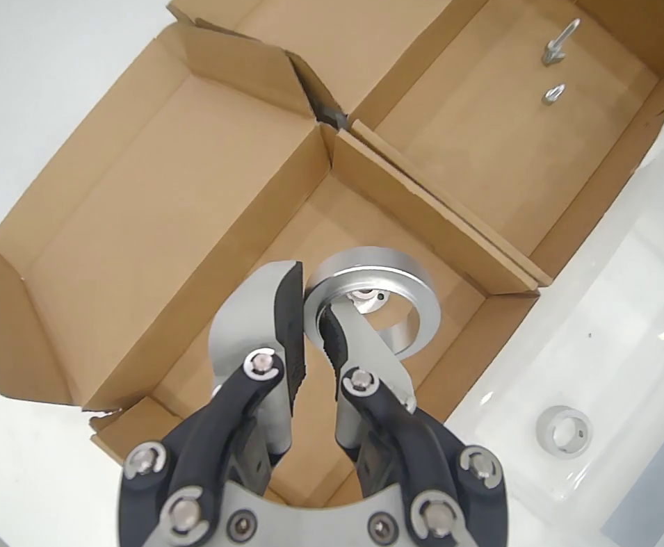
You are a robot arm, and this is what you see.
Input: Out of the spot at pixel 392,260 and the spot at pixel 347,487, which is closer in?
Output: The spot at pixel 392,260 is closer to the camera.
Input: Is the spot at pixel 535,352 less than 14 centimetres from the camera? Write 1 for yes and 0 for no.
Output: 0
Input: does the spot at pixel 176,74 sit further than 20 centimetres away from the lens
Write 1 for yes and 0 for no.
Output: 1
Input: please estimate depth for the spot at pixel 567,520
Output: 31.5 centimetres from the camera.
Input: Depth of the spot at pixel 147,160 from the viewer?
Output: I'd estimate 33.6 centimetres.
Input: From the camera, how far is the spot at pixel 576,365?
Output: 33.5 centimetres from the camera.
